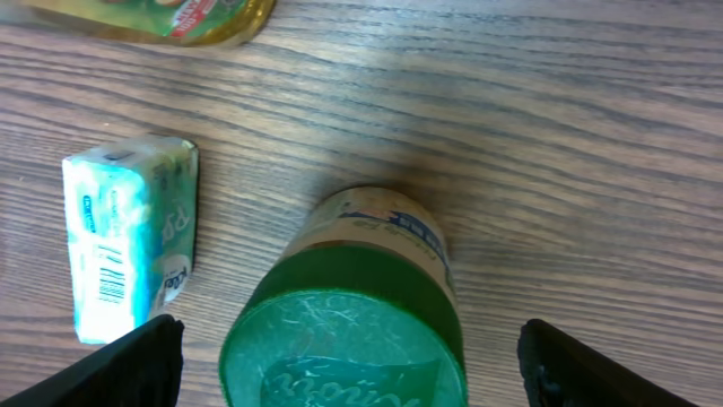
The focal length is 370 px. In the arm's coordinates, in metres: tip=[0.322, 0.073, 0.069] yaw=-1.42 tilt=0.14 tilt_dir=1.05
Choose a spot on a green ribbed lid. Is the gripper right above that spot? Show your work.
Green ribbed lid: pixel (345, 338)
Where the gripper would land: (357, 336)
Gap right in the picture ≈ -0.003 m
Gap up in the picture ≈ 0.003 m
Picture right, in the arm's axes = (cos(yaw), sin(yaw)) = (cos(-1.42), sin(-1.42)) = (0.150, -0.989)
Picture up, in the arm's axes = (-sin(yaw), cos(yaw)) = (0.989, 0.150)
Move = gap right * picture right + gap up * picture up = -0.003 * (0.150, -0.989) + 0.003 * (0.989, 0.150) = (0.003, 0.003) m
Goal = tip + move = (0.322, 0.073) + (0.003, 0.003) = (0.325, 0.076) m
Distance to move = sqrt(0.003^2 + 0.003^2) = 0.004 m
Lined up (within 0.02 m)? 0.004 < 0.02, so yes
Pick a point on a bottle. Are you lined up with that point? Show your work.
Bottle: pixel (189, 23)
Where the gripper would land: (357, 336)
Gap right in the picture ≈ -0.056 m
Gap up in the picture ≈ 0.079 m
Picture right, in the arm's axes = (cos(yaw), sin(yaw)) = (cos(-1.42), sin(-1.42)) = (0.150, -0.989)
Picture up, in the arm's axes = (-sin(yaw), cos(yaw)) = (0.989, 0.150)
Move = gap right * picture right + gap up * picture up = -0.056 * (0.150, -0.989) + 0.079 * (0.989, 0.150) = (0.070, 0.067) m
Goal = tip + move = (0.322, 0.073) + (0.070, 0.067) = (0.392, 0.140) m
Distance to move = sqrt(0.070^2 + 0.067^2) = 0.097 m
Lined up (within 0.02 m)? 0.097 >= 0.02, so no
